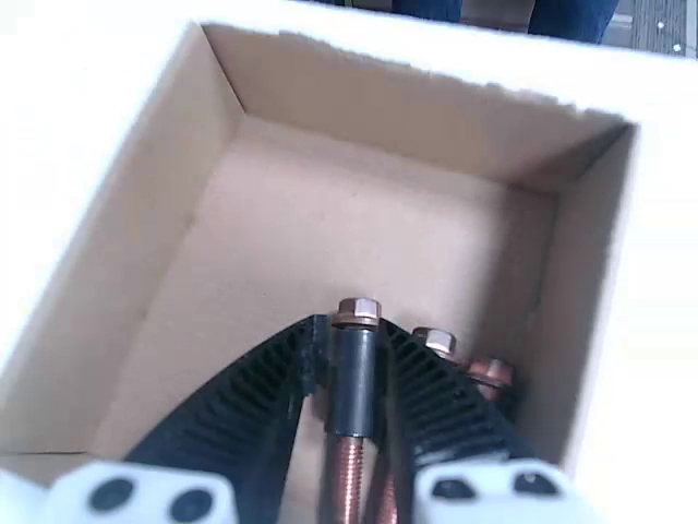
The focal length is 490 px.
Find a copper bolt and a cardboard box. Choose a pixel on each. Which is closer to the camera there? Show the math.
Copper bolt: at (357, 312), depth ≈ 14.8 cm
Cardboard box: at (360, 98), depth ≈ 18.1 cm
Comparison: 14.8 < 18.1
Closer to the camera: copper bolt
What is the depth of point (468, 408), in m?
0.10
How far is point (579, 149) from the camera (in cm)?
16.3
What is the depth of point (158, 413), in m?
0.18
